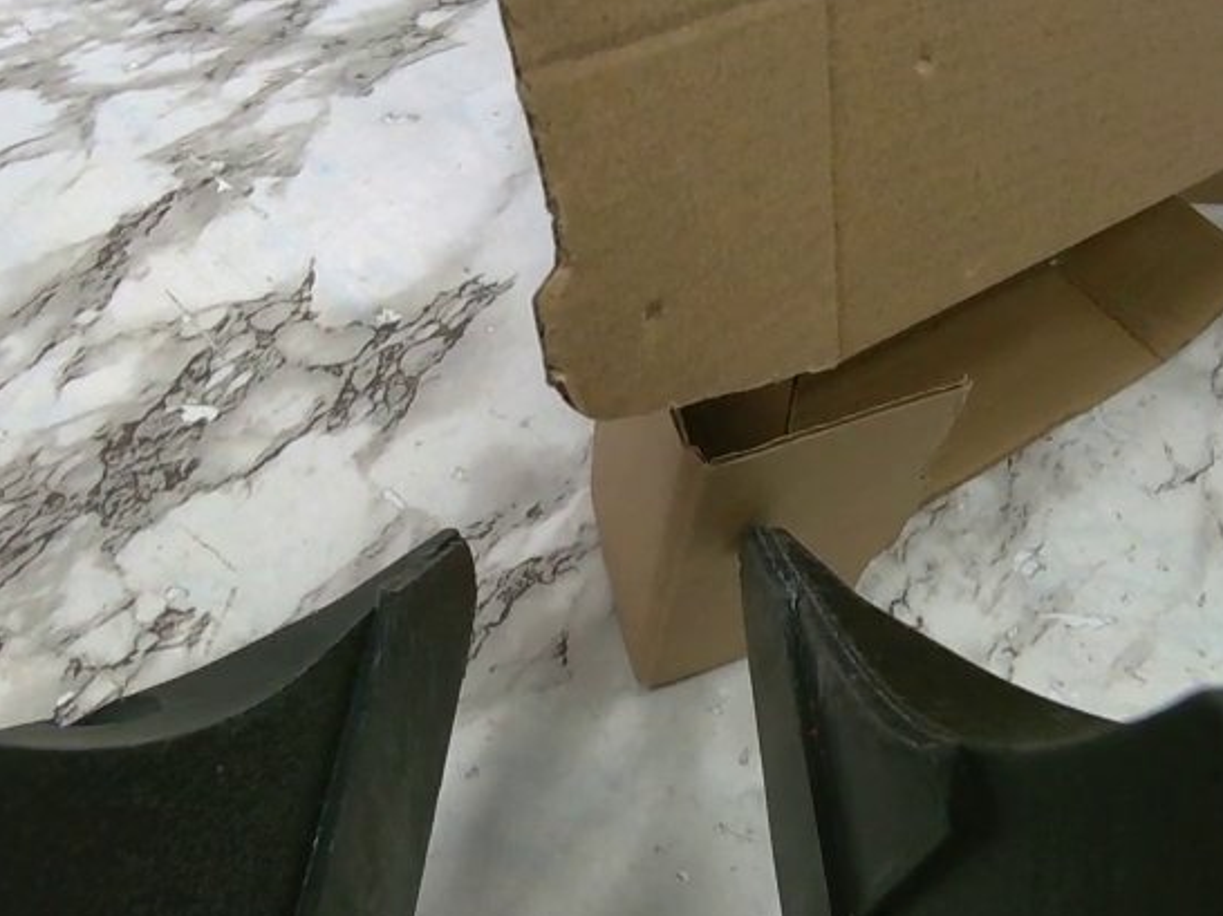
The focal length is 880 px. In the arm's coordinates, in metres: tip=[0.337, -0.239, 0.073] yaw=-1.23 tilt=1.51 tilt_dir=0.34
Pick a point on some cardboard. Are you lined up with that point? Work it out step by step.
Cardboard: at (823, 113)
Going straight down, the gripper lands at: (606, 548)
Offset right in the picture ≈ 0.018 m
Offset up in the picture ≈ 0.009 m
Picture right, in the arm's axes = (cos(yaw), sin(yaw)) = (cos(-1.23), sin(-1.23)) = (0.334, -0.942)
Picture up, in the arm's axes = (-sin(yaw), cos(yaw)) = (0.942, 0.334)
Move = offset right × picture right + offset up × picture up = 0.018 × (0.334, -0.942) + 0.009 × (0.942, 0.334) = (0.014, -0.014) m
New position = tip + move = (0.337, -0.239) + (0.014, -0.014) = (0.351, -0.253) m
Distance to move = √(0.014² + (-0.014)²) = 0.01980 m
Lined up (within 0.02 m)? 0.01980 < 0.02, so yes
